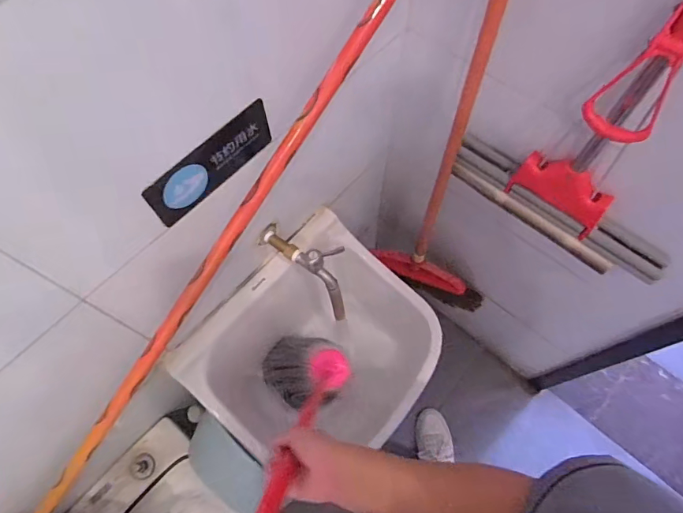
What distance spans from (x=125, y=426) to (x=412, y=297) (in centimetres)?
60.4

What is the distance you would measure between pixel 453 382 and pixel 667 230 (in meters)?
0.676

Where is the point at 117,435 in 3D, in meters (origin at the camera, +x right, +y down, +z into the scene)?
(-0.425, 0.339, 0.843)

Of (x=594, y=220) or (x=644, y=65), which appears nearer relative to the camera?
(x=644, y=65)

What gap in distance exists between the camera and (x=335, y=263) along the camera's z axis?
3.141ft

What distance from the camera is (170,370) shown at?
72.9 cm

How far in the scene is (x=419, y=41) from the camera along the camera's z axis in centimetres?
66.5

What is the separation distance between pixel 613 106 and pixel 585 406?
3.259 feet

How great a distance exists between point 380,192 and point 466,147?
414 millimetres

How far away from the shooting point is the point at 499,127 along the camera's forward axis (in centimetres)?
66.6

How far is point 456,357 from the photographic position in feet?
4.190

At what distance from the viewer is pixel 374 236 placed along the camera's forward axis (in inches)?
48.27

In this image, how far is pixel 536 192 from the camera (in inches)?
26.71

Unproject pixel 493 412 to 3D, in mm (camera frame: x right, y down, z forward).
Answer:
(414, 425, 1216)

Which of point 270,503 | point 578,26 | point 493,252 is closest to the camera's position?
point 270,503

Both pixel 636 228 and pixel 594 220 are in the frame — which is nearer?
pixel 594 220

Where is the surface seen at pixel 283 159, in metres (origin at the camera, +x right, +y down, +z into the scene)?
(-0.071, -0.119, 0.542)

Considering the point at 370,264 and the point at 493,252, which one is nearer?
the point at 370,264

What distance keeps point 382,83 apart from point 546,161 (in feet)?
0.970

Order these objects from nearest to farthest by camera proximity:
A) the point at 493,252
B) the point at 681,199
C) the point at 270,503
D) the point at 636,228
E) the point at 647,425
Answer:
1. the point at 270,503
2. the point at 681,199
3. the point at 636,228
4. the point at 493,252
5. the point at 647,425

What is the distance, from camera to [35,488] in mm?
657

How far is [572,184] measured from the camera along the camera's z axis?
627 millimetres

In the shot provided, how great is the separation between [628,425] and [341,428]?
0.802 m
